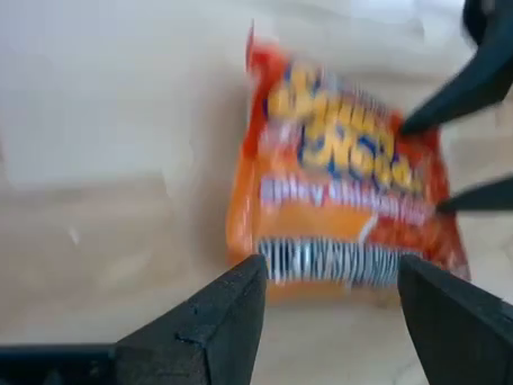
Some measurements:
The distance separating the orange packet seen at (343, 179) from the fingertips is 0.05 m.
